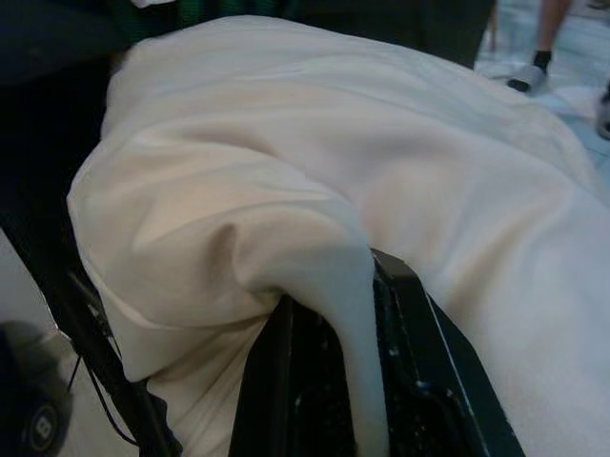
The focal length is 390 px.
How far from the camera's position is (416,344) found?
62 millimetres

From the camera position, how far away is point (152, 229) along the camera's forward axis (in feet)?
0.277

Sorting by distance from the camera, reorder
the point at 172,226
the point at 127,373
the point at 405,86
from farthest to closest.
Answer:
1. the point at 405,86
2. the point at 127,373
3. the point at 172,226

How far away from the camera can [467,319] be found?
3.32 inches

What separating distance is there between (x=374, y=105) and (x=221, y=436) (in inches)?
3.99

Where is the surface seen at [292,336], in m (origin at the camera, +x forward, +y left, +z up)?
(0.063, 0.002, -0.018)

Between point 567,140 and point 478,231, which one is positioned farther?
point 567,140

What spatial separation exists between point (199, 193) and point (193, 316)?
0.028 meters

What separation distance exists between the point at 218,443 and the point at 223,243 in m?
0.056

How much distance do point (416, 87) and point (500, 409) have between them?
5.01 inches

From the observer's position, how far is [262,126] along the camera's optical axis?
0.108 metres

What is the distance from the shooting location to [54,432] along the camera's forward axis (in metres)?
0.752

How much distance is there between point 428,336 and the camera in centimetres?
6.3

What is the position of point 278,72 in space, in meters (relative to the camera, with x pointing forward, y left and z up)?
(0.137, 0.010, 0.055)

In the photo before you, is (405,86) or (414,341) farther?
(405,86)

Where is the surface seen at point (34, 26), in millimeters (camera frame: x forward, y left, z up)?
(228, 161, 119)

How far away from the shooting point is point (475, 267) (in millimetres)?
93

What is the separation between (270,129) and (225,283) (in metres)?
0.048

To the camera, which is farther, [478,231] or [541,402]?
[478,231]

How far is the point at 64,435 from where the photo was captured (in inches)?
30.69

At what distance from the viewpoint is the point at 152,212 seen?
89 mm

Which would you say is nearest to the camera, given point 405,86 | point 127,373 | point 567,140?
point 127,373
